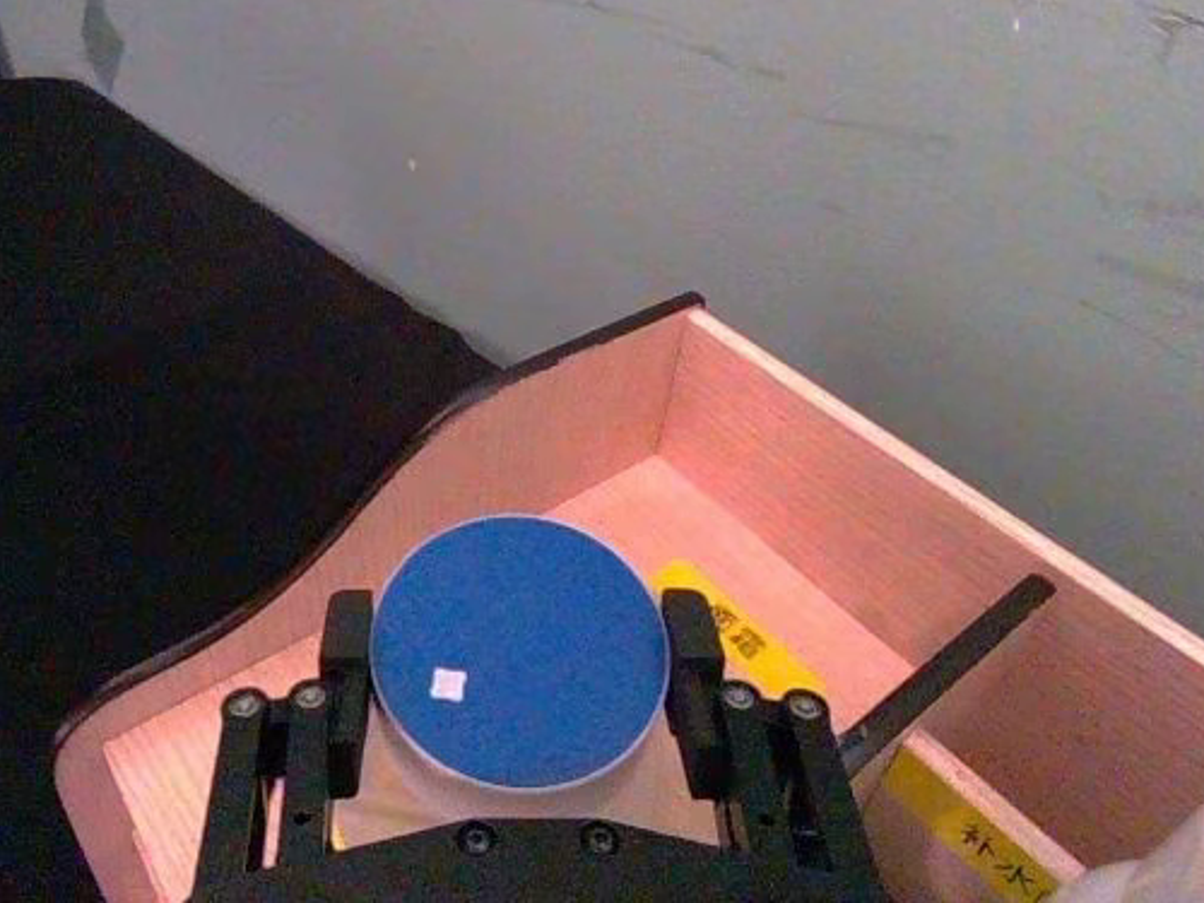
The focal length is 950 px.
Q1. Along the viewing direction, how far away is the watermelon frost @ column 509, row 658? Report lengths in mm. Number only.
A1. 145

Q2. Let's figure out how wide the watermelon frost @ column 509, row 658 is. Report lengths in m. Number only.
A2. 0.046

